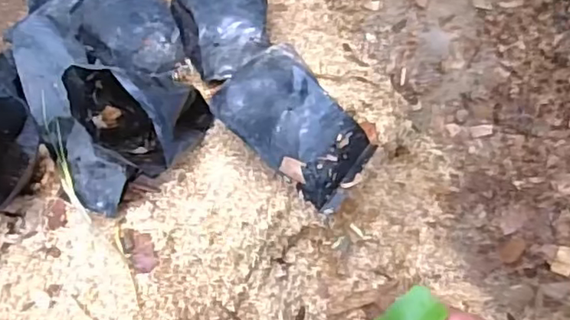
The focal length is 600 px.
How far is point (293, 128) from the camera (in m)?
0.597
